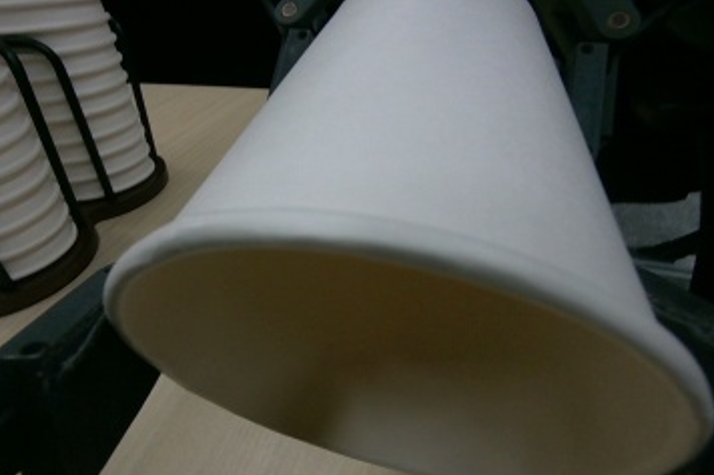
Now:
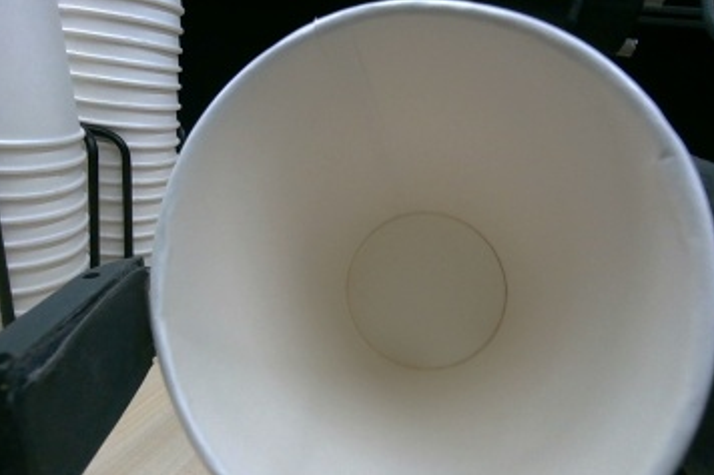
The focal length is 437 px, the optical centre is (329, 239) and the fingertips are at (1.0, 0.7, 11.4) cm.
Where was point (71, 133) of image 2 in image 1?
out of view
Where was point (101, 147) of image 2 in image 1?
[25, 60]
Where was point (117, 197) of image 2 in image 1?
[66, 115]
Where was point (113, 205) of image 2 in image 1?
[65, 126]
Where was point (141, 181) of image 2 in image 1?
[86, 91]
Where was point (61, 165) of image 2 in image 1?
out of view
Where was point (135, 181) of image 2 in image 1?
[79, 93]
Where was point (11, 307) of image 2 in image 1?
out of view
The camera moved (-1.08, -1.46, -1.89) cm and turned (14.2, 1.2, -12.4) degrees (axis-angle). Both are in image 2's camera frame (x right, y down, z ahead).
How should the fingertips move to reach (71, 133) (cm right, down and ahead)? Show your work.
In image 1: out of view, so can't triangulate
Depth ≈ 25.0 cm
Right of the camera = (x − centre x) × depth / focal length = (71 − 329) × 25.0 / 437 = -14.8 cm
Down from the camera = (y − centre y) × depth / focal length = (133 − 239) × 25.0 / 437 = -6.1 cm
Offset = (right, down, depth) − fingertips = (-14.8, -6.1, 25.0) − (1.0, 0.7, 11.4) = (-15.8, -6.8, 13.6) cm
Would the fingertips close on that exact spot? no
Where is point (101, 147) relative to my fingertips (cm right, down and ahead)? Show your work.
In image 1: (25, 60)
Lens distortion: small
Without the rotation = (25, 60) rotated by (-14.2, -1.2, 12.4) degrees = (68, 119)
Disparity in x = 68 − 101 = -33 px
Pixels from centre = 68 − 329 = -261 px
Depth = (focal length × move right − pixels from centre × move ahead) / disparity = (437 × (-1.08) − (-261) × (-1.89)) / (-33) = (-471.96 − 493.29) / (-33) = -965.25 / (-33) = 29.2 cm
Right of the camera ≈ -15.4 cm
Down from the camera ≈ -6.2 cm
Offset = (right, down, depth) − fingertips = (-15.4, -6.2, 29.2) − (1.0, 0.7, 11.4) = (-16.4, -6.9, 17.8) cm
Would the fingertips close on that exact spot? no
